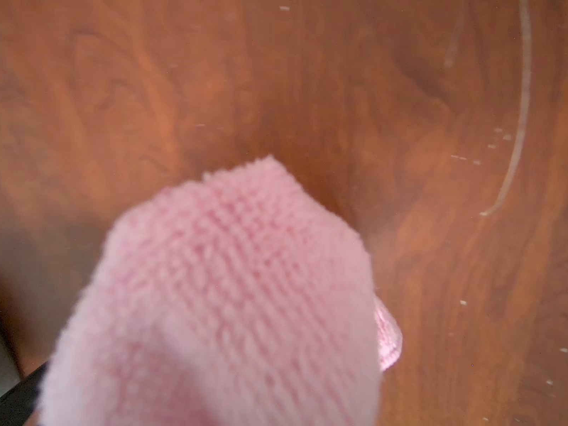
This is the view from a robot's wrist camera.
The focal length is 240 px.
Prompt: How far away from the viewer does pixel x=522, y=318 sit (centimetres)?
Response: Estimated at 17.0 centimetres.

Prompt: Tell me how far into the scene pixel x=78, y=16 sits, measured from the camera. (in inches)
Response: The depth is 4.8 inches.

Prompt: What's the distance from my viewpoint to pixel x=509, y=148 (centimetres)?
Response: Approximately 13.4 centimetres.

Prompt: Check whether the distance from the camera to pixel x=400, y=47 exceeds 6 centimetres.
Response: yep

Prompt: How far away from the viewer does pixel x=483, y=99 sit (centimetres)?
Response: 12.7 centimetres.

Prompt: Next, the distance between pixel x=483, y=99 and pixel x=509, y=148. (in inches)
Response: 1.1 inches

